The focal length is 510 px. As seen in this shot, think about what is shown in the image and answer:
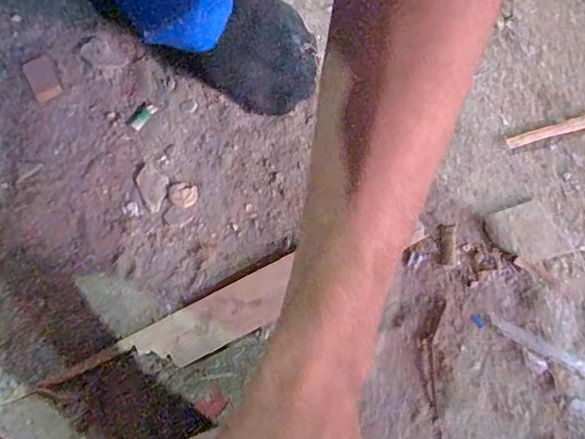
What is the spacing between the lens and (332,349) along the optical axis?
8.34 inches

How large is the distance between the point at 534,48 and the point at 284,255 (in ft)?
0.996

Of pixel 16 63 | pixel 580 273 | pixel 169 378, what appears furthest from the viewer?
pixel 16 63

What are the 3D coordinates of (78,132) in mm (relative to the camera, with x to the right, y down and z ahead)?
(-178, -72, 420)

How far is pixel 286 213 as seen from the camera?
15.73 inches

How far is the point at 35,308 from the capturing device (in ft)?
1.222

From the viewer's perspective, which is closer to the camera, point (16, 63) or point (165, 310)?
point (165, 310)

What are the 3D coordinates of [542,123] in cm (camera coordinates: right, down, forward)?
(21.4, -8.2, 43.2)

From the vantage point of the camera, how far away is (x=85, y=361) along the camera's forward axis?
0.358 metres

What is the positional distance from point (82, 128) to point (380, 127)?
303 mm

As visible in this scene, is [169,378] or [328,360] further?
[169,378]

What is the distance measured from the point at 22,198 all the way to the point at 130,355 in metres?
0.156

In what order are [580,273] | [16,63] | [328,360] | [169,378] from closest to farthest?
[328,360] → [169,378] → [580,273] → [16,63]

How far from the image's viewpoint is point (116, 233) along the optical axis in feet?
1.285

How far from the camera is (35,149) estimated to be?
0.415 meters

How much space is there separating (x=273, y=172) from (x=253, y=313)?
4.53 inches

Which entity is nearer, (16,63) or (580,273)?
(580,273)

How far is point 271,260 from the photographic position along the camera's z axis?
386 mm

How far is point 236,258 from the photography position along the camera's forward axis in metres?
0.389

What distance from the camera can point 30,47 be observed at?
1.486ft

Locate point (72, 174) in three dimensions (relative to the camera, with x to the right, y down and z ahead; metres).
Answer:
(-0.177, -0.037, 0.407)

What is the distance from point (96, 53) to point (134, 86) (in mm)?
51

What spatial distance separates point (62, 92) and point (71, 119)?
3.0 cm
